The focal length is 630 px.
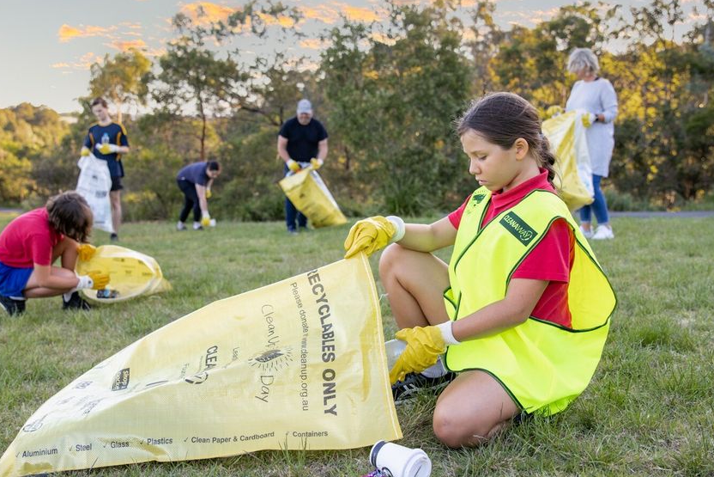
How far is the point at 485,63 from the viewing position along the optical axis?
18.8 metres

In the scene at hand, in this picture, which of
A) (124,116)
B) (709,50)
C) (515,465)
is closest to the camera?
(515,465)

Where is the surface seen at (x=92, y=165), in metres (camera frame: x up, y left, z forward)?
(0.88, 3.20, 7.44)

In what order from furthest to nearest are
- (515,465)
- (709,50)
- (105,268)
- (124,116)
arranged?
(124,116), (709,50), (105,268), (515,465)

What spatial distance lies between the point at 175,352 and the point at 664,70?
1764cm

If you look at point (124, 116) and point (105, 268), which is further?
point (124, 116)

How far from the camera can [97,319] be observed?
3818 mm

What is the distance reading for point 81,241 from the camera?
4.03 metres

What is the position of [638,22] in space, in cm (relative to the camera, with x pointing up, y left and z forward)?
(580, -755, 1737)

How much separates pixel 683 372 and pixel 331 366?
1.44 metres

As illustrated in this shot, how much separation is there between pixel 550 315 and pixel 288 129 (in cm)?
654

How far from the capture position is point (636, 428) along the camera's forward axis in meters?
2.19

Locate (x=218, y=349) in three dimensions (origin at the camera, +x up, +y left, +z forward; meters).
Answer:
(-0.39, 0.49, 2.20)

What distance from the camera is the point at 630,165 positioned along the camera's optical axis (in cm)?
1670

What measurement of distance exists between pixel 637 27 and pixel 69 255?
1727 centimetres

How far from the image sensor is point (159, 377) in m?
2.17

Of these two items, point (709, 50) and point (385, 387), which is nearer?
point (385, 387)

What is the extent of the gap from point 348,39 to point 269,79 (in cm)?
485

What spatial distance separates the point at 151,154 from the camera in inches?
752

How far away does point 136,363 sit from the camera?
2.24 meters

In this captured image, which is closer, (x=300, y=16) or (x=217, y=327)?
(x=217, y=327)

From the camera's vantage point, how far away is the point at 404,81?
13.2 m

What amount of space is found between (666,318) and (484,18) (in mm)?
16298
